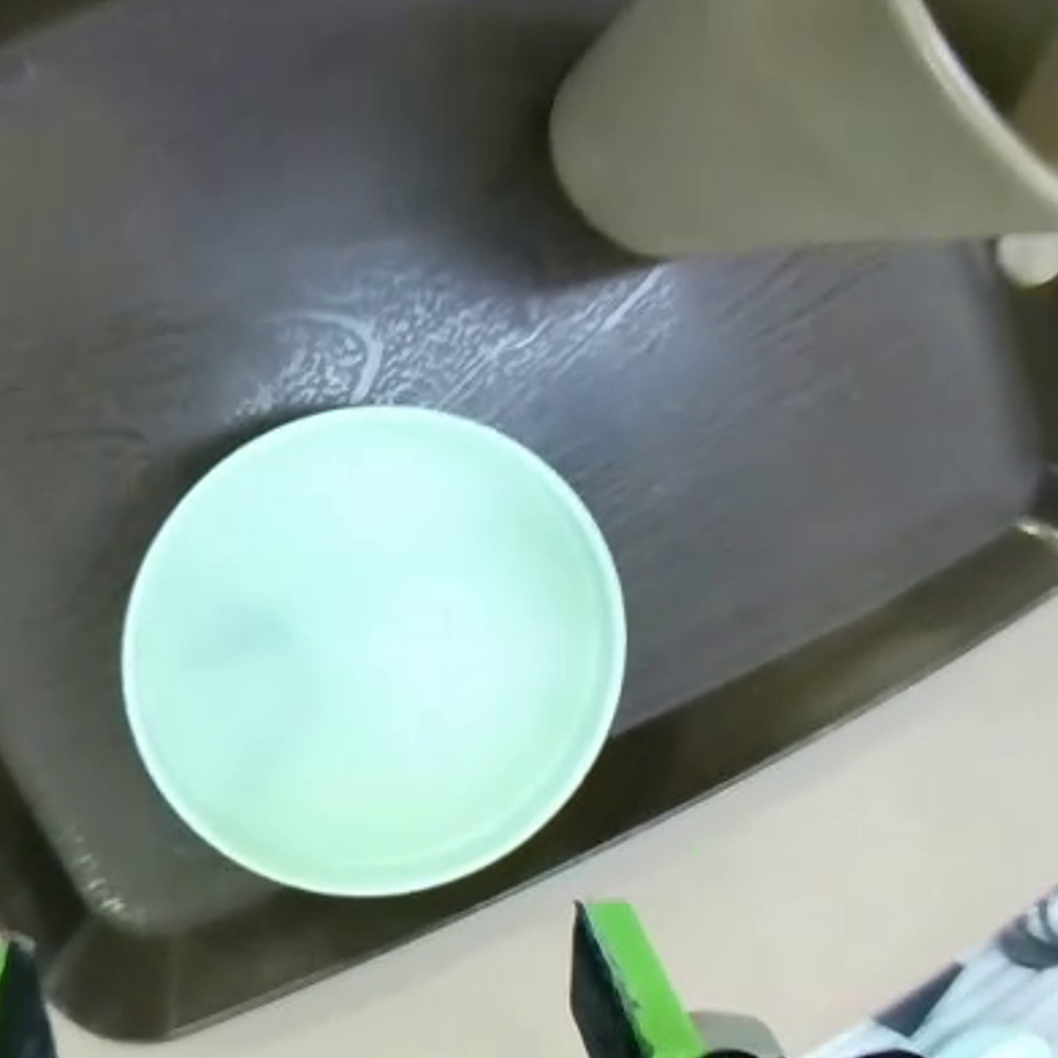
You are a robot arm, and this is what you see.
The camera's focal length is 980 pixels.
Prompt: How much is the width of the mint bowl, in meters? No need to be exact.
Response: 0.11 m

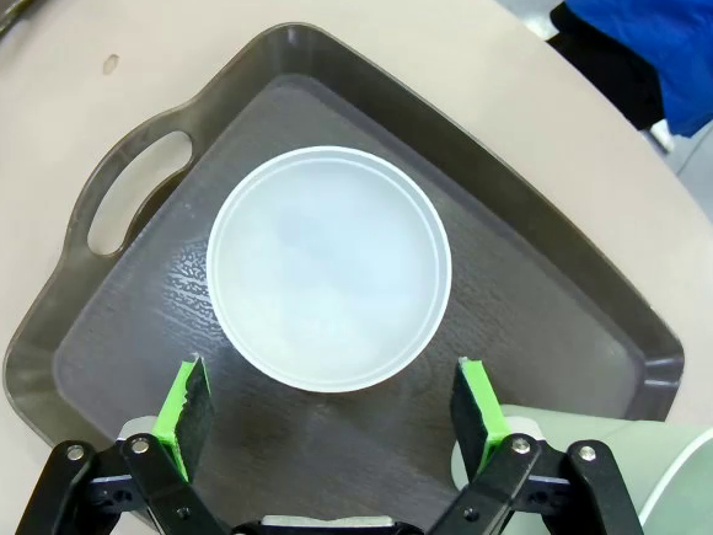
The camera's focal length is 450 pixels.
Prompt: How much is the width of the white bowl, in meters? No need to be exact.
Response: 0.11 m

